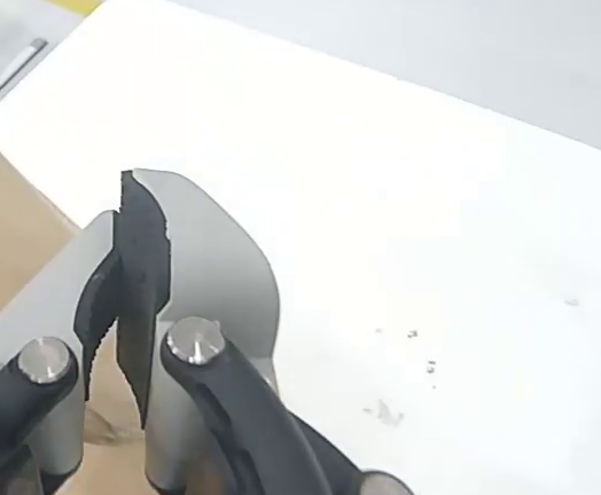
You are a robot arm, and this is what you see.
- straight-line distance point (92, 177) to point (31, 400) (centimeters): 47.0
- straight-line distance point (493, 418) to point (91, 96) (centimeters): 49.5
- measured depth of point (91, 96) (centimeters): 58.0
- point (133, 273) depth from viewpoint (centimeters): 10.5
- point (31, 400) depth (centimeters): 7.3
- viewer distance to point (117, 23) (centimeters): 64.4
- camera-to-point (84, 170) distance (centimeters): 51.6
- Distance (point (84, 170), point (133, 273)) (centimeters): 45.7
